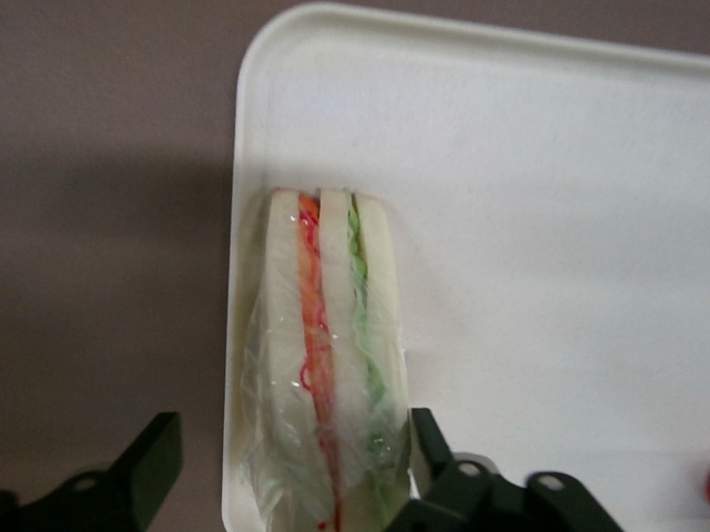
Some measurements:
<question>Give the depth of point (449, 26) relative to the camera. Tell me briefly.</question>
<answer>7.0 inches from the camera.</answer>
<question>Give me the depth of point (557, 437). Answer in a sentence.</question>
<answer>The depth is 9.0 inches.</answer>
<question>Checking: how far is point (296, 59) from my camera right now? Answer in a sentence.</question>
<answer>The camera is 7.0 inches from point (296, 59).</answer>
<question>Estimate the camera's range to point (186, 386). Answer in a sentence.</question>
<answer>Point (186, 386) sits about 8.4 inches away.</answer>
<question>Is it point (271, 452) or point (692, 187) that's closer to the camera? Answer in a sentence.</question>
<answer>Point (271, 452) is closest.</answer>
